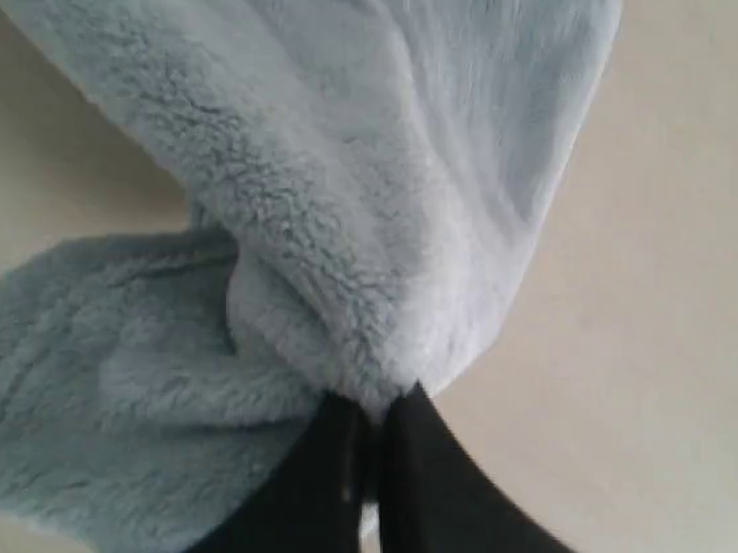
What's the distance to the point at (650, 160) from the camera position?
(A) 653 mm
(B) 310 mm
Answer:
B
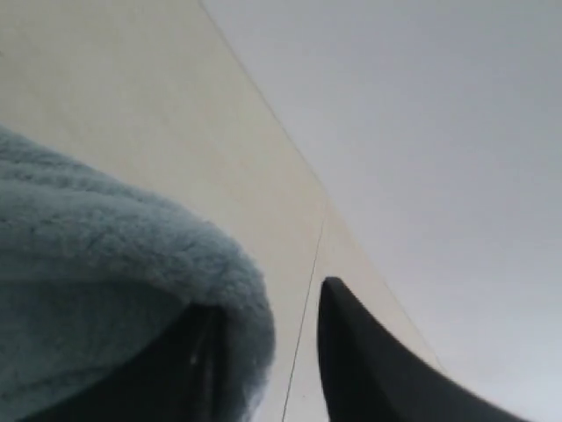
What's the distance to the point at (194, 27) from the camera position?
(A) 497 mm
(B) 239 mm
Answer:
A
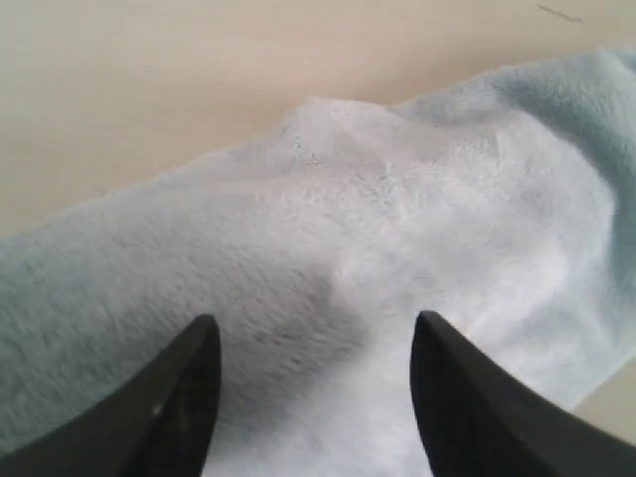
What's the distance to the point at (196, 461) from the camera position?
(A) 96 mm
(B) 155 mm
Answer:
A
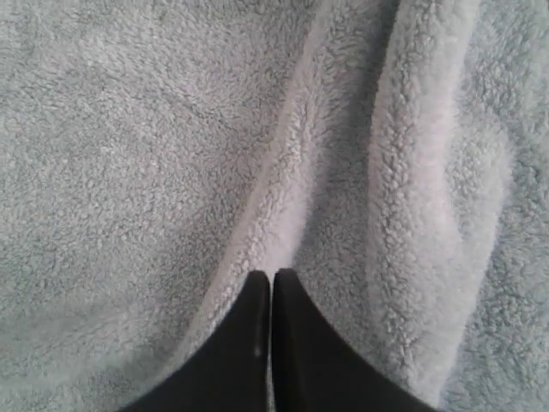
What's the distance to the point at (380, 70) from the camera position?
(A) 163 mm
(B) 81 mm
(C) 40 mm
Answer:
A
